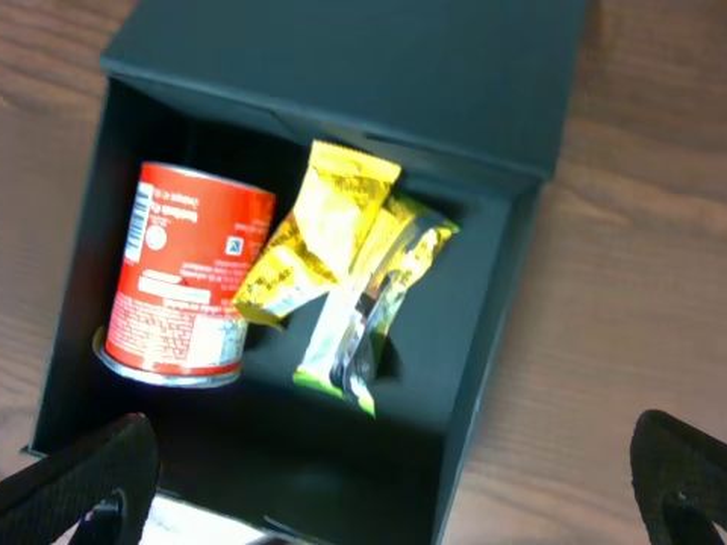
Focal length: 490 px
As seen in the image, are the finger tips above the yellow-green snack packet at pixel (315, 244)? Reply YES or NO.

NO.

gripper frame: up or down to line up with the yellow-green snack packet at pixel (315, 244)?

Down.

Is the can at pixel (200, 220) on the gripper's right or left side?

Left.

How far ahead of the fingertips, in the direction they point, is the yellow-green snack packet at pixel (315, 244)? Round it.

16 cm.

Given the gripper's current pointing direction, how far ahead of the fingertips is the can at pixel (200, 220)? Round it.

14 cm.

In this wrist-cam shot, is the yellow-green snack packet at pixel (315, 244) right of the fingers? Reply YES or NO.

NO.

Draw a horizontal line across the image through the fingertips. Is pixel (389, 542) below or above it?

Below.

